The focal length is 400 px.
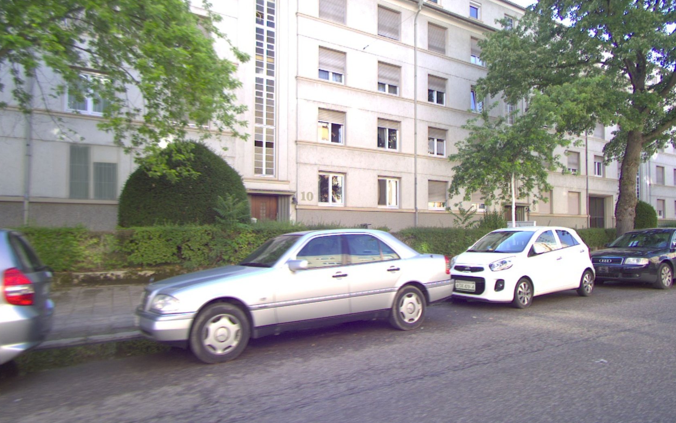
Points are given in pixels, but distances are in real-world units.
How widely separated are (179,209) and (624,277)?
470 inches

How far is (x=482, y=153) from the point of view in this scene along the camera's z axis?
571 inches

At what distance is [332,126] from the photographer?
21.1 metres

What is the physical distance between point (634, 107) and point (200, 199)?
19284mm

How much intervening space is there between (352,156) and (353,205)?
240 cm

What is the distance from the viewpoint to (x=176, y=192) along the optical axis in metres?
10.8

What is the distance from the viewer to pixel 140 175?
1098cm

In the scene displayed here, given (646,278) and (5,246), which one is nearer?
(5,246)

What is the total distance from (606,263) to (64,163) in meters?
17.7

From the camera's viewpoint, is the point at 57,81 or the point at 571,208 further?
the point at 571,208

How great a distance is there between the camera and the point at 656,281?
9.45 meters

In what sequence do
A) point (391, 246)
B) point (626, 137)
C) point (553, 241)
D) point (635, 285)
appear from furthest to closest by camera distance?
point (626, 137) → point (635, 285) → point (553, 241) → point (391, 246)

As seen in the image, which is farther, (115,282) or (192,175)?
(192,175)

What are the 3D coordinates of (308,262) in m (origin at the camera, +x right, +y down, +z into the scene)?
(-0.36, 0.61, 4.99)

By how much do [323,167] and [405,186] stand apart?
5.12 metres

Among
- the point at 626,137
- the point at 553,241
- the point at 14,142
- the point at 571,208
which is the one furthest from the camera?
the point at 571,208

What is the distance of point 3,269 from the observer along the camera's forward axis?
3.69 metres

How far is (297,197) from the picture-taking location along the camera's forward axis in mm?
19197

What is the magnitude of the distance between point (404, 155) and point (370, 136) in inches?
92.3

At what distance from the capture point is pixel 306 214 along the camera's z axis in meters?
19.4

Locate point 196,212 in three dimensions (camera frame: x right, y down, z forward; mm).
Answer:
(-3825, 30, 10862)

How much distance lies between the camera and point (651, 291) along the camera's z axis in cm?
801

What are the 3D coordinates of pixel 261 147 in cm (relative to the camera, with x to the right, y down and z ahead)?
(-437, -347, 2282)
